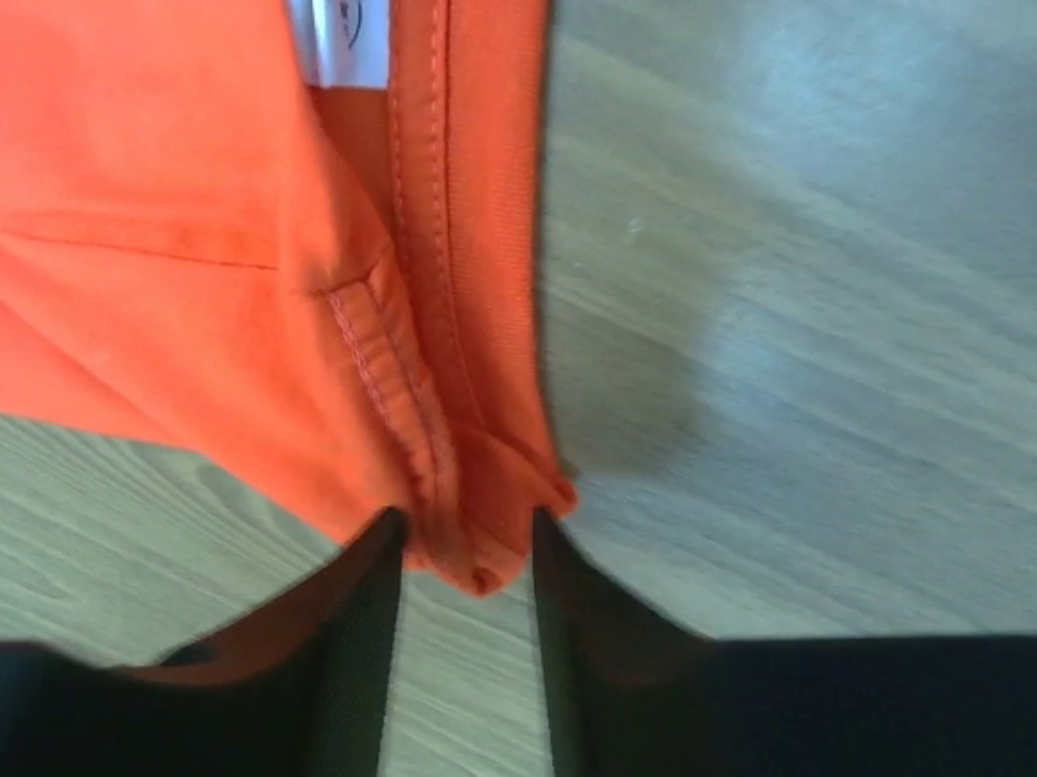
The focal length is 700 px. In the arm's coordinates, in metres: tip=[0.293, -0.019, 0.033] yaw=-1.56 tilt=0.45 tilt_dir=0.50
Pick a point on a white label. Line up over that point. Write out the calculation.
White label: at (341, 34)
Where the gripper would land: (478, 486)
Offset right in the image ≈ -0.024 m
Offset up in the image ≈ 0.092 m
Image right, in the arm's axes = (cos(yaw), sin(yaw)) = (cos(-1.56), sin(-1.56)) = (0.011, -1.000)
Image up, in the arm's axes = (-sin(yaw), cos(yaw)) = (1.000, 0.011)
Move = offset right * image right + offset up * image up = -0.024 * (0.011, -1.000) + 0.092 * (1.000, 0.011) = (0.092, 0.025) m
New position = tip + move = (0.293, -0.019) + (0.092, 0.025) = (0.385, 0.006) m
Distance to move = sqrt(0.092^2 + 0.025^2) = 0.095 m
Lined up before the move (within 0.02 m)? 0.095 >= 0.02, so no
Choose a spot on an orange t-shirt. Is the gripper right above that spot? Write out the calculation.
Orange t-shirt: at (196, 249)
Where the gripper would land: (478, 486)
Offset right in the image ≈ -0.062 m
Offset up in the image ≈ 0.052 m
Image right, in the arm's axes = (cos(yaw), sin(yaw)) = (cos(-1.56), sin(-1.56)) = (0.011, -1.000)
Image up, in the arm's axes = (-sin(yaw), cos(yaw)) = (1.000, 0.011)
Move = offset right * image right + offset up * image up = -0.062 * (0.011, -1.000) + 0.052 * (1.000, 0.011) = (0.051, 0.063) m
New position = tip + move = (0.293, -0.019) + (0.051, 0.063) = (0.344, 0.044) m
Distance to move = sqrt(0.051^2 + 0.063^2) = 0.081 m
Lined up (within 0.02 m)? 0.081 >= 0.02, so no
